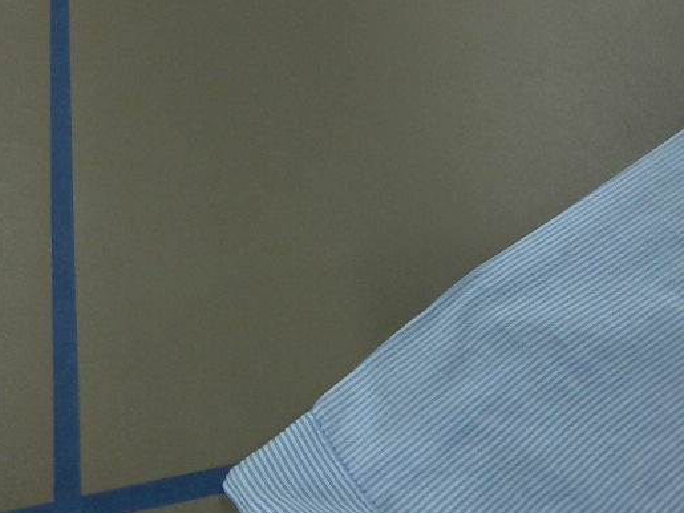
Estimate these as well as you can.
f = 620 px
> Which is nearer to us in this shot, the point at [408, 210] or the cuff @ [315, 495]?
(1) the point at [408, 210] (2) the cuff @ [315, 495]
(2)
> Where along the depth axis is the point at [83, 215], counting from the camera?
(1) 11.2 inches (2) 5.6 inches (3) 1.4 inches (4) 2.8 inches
(1)
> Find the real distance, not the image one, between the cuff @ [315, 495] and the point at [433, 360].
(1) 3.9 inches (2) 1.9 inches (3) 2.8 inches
(3)
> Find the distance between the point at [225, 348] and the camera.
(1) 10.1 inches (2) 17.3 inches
(1)
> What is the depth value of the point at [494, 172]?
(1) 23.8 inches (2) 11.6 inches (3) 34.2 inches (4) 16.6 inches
(2)
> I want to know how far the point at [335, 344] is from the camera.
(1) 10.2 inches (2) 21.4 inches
(1)
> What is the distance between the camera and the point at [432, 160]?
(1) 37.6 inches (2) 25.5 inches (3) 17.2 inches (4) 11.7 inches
(4)
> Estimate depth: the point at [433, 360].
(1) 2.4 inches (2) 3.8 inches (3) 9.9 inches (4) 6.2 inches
(3)
